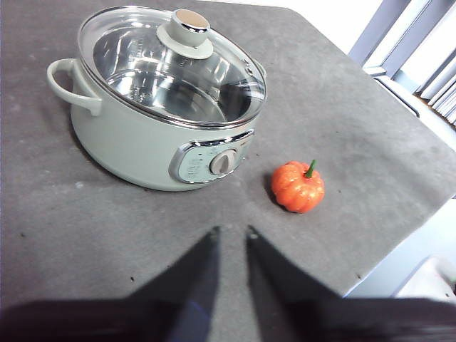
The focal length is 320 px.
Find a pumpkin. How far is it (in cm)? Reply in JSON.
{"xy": [298, 187], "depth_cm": 48.2}
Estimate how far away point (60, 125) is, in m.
0.454
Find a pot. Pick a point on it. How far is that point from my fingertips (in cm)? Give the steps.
Where the fingertips would meet: at (233, 236), depth ≈ 13.3 cm
Pot: at (143, 136), depth ≈ 35.3 cm
Forward = object depth − fingertip depth = 35.3 − 13.3 = 22.0 cm
Right of the fingertips ≈ -9.8 cm
Down from the fingertips ≈ -6.5 cm
Straight-line distance = √(forward² + right² + down²) = √(22.0² + (-9.8)² + (-6.5)²) = 24.9 cm
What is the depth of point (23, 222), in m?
0.352
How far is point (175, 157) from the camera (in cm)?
37.1
